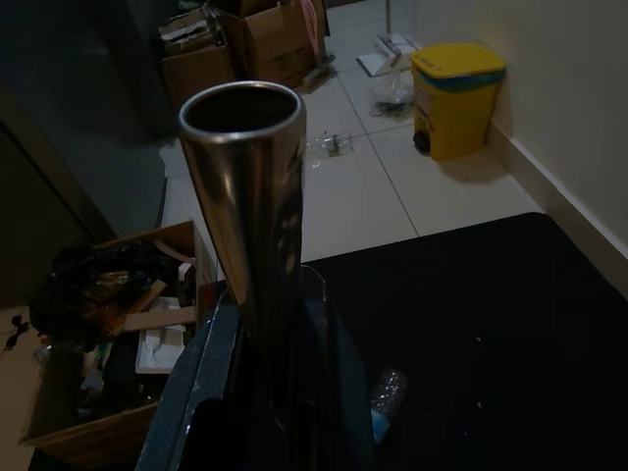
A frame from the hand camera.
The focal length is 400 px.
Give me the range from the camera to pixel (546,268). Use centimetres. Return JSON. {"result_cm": 89.6}
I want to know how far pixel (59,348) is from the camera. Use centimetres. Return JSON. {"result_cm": 74.0}
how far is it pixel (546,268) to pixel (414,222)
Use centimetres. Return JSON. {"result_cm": 32.7}
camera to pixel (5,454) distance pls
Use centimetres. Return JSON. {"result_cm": 80.3}
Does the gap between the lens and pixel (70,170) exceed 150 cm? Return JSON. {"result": false}
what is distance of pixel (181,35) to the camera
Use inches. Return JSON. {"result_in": 55.9}
